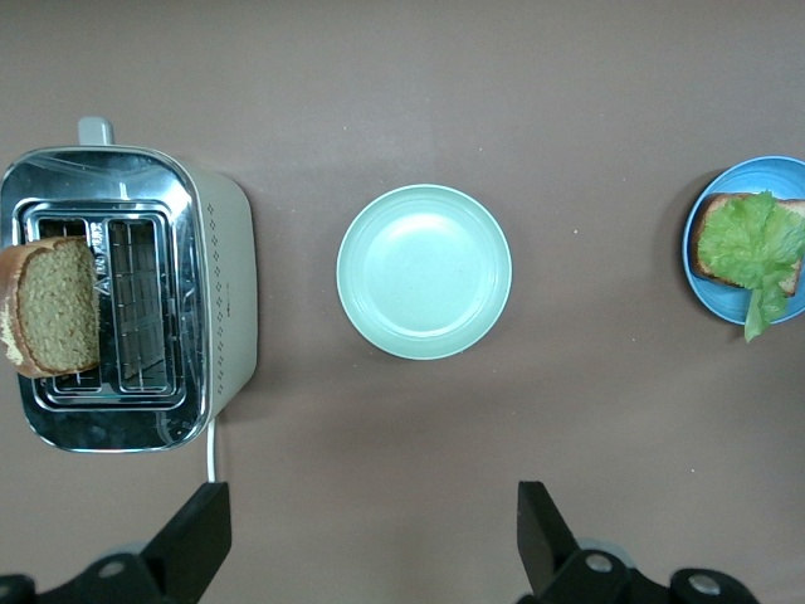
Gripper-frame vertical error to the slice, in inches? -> Up by 1.8 inches.
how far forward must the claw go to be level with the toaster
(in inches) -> About 10.4 inches.
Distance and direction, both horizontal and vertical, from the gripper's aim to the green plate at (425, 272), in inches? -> Right by 1.3 inches, up by 2.6 inches.
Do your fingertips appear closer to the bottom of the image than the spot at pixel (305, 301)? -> Yes.
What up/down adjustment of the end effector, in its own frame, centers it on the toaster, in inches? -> Up by 1.7 inches.
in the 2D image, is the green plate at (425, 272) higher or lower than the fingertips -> Higher.
